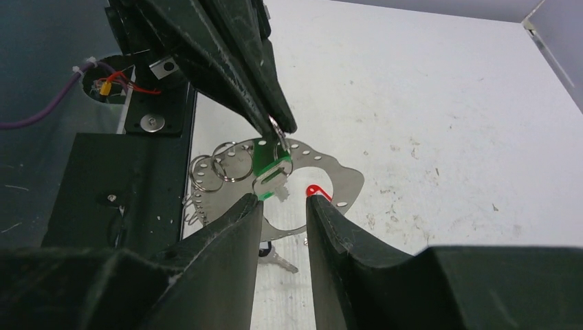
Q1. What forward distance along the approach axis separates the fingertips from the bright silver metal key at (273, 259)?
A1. 0.051 m from the fingertips.

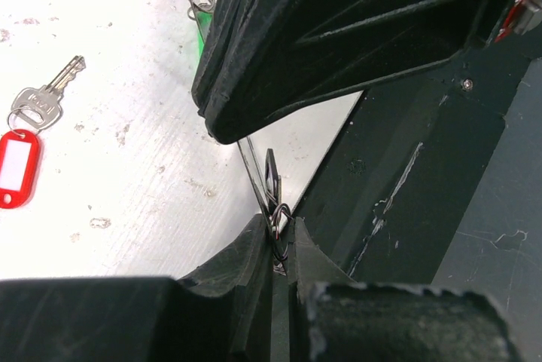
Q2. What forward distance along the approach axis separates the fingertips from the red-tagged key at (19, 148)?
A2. 0.059 m from the fingertips.

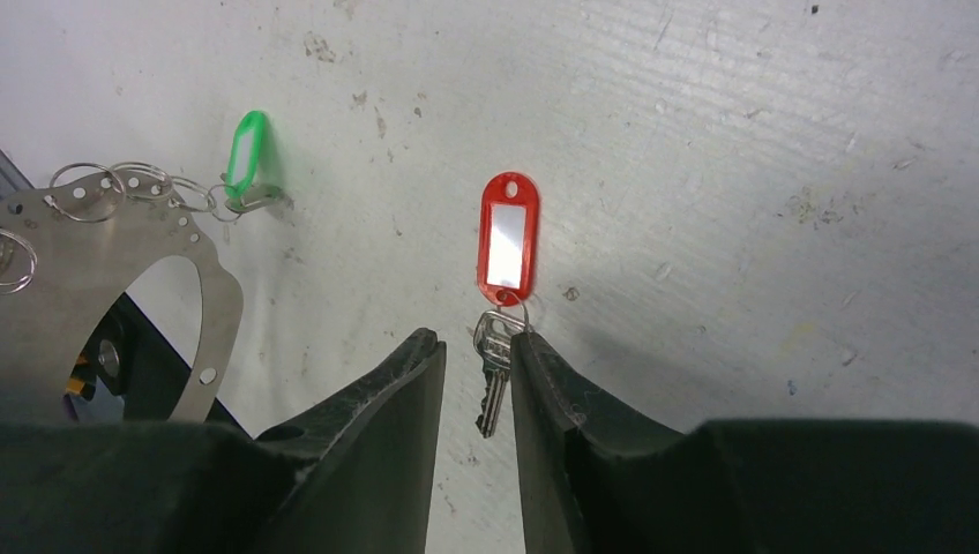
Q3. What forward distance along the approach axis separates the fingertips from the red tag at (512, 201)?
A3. 0.056 m from the fingertips.

